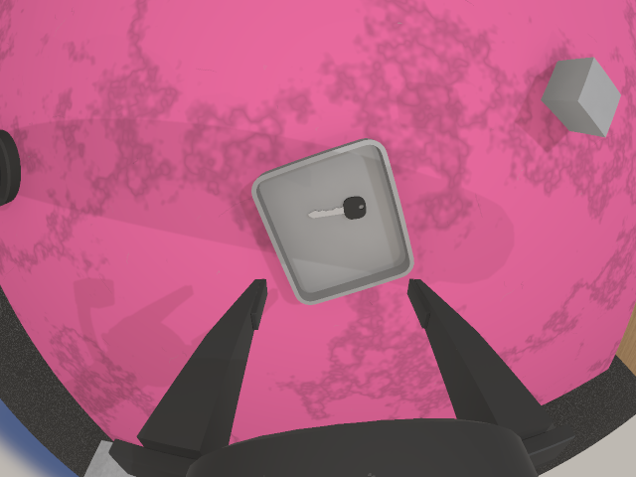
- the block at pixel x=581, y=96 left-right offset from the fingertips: Right: 0.201 meters.
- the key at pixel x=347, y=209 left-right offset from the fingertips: Right: 0.012 meters.
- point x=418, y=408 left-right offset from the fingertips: Right: 0.125 meters.
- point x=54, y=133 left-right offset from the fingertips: Left: 0.274 meters.
